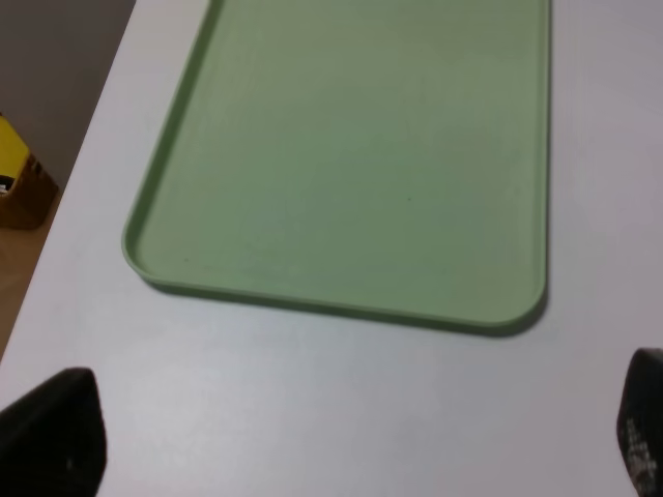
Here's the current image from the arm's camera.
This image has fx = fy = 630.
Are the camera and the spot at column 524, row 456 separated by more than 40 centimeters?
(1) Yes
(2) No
(2)
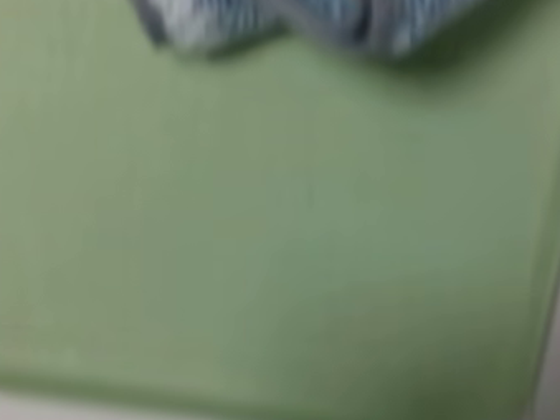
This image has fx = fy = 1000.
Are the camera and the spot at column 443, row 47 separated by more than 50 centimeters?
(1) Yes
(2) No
(2)
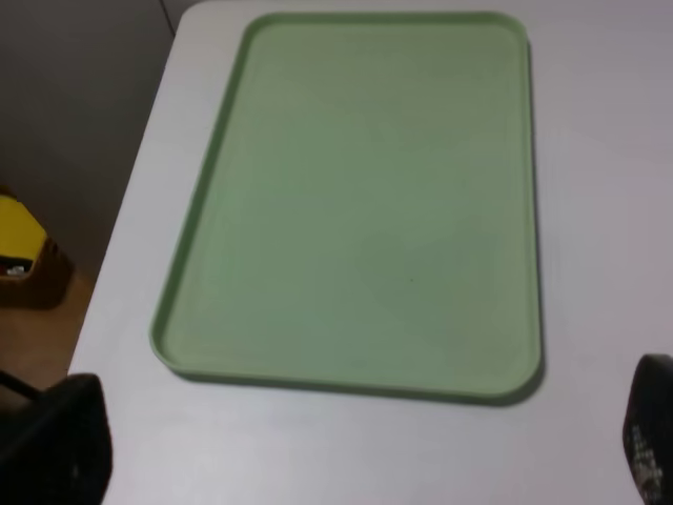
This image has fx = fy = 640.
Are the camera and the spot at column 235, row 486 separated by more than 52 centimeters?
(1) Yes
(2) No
(2)
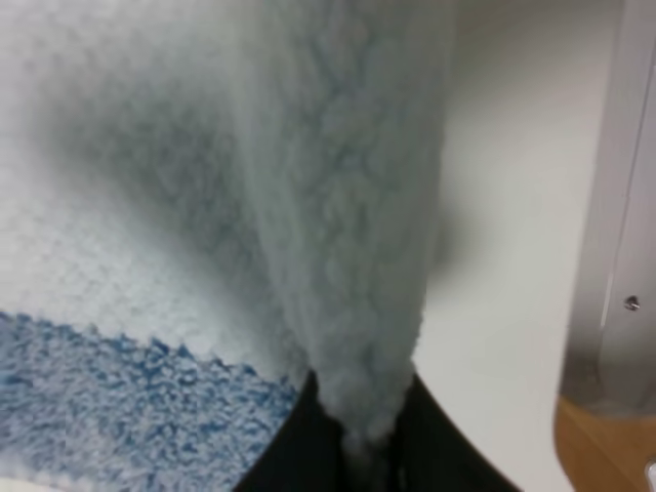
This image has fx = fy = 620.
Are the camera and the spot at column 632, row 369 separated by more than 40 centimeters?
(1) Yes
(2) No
(2)
